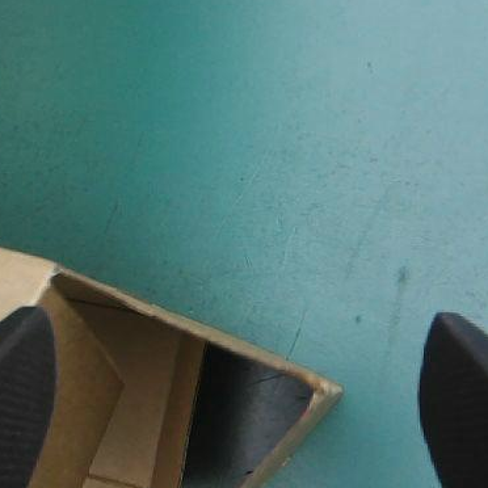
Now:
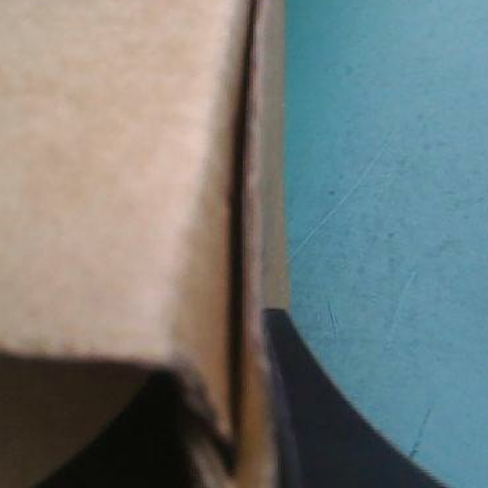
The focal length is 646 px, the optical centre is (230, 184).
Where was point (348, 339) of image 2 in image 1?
[258, 274]
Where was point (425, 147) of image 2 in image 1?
[298, 139]
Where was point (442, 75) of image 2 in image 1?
[308, 81]
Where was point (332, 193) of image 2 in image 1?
[241, 179]
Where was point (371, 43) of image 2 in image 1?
[259, 60]
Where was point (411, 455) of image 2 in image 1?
[296, 336]
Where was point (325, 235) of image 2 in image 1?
[240, 209]
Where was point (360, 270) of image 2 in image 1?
[262, 230]
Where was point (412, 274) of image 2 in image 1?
[293, 228]
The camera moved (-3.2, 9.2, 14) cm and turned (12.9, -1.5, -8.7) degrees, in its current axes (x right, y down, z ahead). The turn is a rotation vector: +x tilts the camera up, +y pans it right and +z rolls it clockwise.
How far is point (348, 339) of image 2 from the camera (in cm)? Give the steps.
Same point in image 1: (258, 274)
Lens distortion: small
With the camera's turn undone = (258, 274) rotated by (-12.9, 1.5, 8.7) degrees = (251, 434)
Disparity in x = 251 − 348 = -97 px
Pixels from centre = 251 − 230 = 21 px
Depth = (focal length × move right − pixels from centre × move ahead) ÷ disparity = (646 × (-3.2) − 21 × 14) ÷ (-97) = (-2067.2 − 294) ÷ (-97) = -2361.2 ÷ (-97) = 24.3 cm
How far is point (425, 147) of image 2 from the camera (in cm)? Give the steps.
Same point in image 1: (298, 139)
Lens distortion: small
With the camera's turn undone = (298, 139) rotated by (-12.9, 1.5, 8.7) degrees = (311, 297)
Disparity in y = 297 − 147 = 150 px
Pixels from centre = 297 − 184 = 113 px
Depth = (focal length × move down − pixels from centre × move ahead) ÷ disparity = (646 × 9.2 − 113 × 14) ÷ 150 = (5943.2 − 1582) ÷ 150 = 4361.2 ÷ 150 = 29.1 cm
